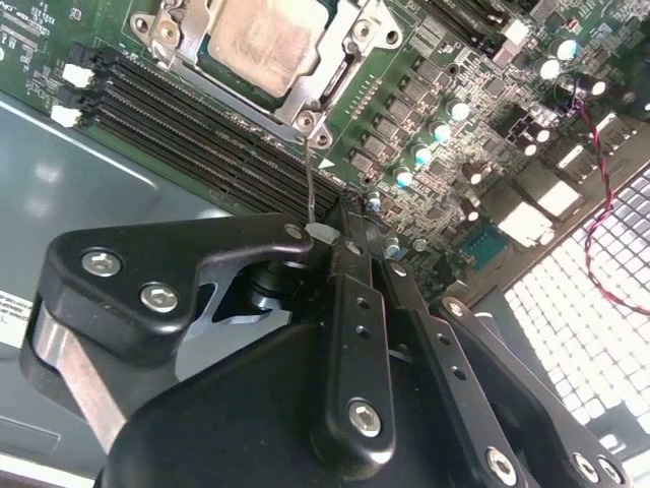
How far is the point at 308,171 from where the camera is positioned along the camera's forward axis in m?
0.208

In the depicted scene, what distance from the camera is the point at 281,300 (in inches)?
4.29

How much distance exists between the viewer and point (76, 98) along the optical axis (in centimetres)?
17.4

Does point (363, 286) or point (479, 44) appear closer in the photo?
point (363, 286)

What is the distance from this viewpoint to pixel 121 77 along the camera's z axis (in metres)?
0.184

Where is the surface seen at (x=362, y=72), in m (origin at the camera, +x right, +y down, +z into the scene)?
(0.018, -0.078, 0.184)

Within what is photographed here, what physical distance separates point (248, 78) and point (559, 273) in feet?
0.547

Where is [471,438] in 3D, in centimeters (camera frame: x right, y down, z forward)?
(2.4, 3.2, 6.6)

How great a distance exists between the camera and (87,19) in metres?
0.172

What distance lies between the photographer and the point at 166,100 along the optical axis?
7.48 inches

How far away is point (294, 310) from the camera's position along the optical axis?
0.111 m

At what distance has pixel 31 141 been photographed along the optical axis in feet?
0.625

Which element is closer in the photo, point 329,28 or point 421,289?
point 329,28

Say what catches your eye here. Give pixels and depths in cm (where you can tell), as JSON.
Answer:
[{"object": "cpu cover", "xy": [335, 70], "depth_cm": 17.9}, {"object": "motherboard", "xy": [458, 142], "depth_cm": 20.2}, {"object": "thin wire locking lever", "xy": [309, 179]}]

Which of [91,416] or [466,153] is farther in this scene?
[466,153]

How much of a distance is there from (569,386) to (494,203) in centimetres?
9.3

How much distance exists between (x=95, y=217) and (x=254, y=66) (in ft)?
0.382

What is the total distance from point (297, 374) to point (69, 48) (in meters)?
0.187
